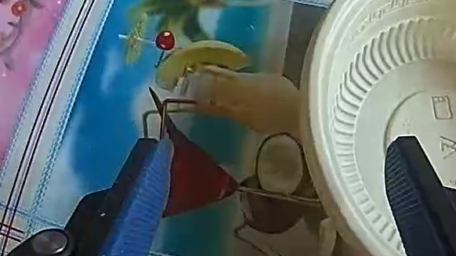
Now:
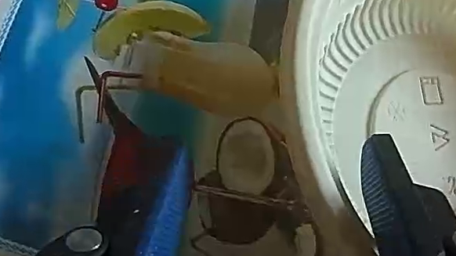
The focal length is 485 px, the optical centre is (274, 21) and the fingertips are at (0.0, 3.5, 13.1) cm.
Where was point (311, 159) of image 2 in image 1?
[322, 168]
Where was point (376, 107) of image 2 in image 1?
[392, 122]
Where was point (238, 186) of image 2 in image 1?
[273, 187]
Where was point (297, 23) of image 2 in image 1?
[307, 60]
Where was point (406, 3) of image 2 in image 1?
[418, 34]
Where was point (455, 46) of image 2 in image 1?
out of view
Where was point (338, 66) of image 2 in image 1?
[359, 89]
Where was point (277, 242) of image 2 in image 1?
[304, 232]
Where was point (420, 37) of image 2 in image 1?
[432, 62]
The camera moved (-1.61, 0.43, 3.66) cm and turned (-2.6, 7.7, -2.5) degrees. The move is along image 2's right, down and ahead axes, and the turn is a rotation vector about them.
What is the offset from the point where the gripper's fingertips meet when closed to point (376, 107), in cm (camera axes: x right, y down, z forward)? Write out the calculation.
Same point in image 1: (392, 122)
Lens distortion: small
Corrected for the turn = (392, 122) rotated by (2.6, -7.7, 2.5) degrees = (320, 101)
Disparity in x = 320 - 376 = -56 px
Pixels from centre = 320 - 274 = 46 px
Depth = (focal length × move right - pixels from centre × move ahead) / disparity = (485 × (-1.61) - 46 × 3.66) / (-56) = (-780.85 - 168.36) / (-56) = -949.21 / (-56) = 17.0 cm
Right of the camera = (x - centre x) × depth / focal length = (376 - 274) × 17.0 / 485 = 3.6 cm
Down from the camera = (y - centre y) × depth / focal length = (107 - 21) × 17.0 / 485 = 3.0 cm
Offset = (right, down, depth) - fingertips = (3.6, 3.0, 17.0) - (0.0, 3.5, 13.1) = (3.6, -0.5, 3.9) cm
Between the fingers? no
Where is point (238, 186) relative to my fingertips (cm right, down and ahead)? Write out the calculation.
Same point in image 1: (273, 187)
Lens distortion: small
Corrected for the turn = (273, 187) rotated by (2.6, -7.7, 2.5) degrees = (201, 163)
Disparity in x = 201 - 238 = -37 px
Pixels from centre = 201 - 274 = -73 px
Depth = (focal length × move right - pixels from centre × move ahead) / disparity = (485 × (-1.61) - (-73) × 3.66) / (-37) = (-780.85 - (-267.18)) / (-37) = -513.67 / (-37) = 13.9 cm
Right of the camera ≈ -1.1 cm
Down from the camera ≈ 5.0 cm
Offset = (right, down, depth) - fingertips = (-1.1, 5.0, 13.9) - (0.0, 3.5, 13.1) = (-1.1, 1.5, 0.8) cm
Between the fingers? maybe
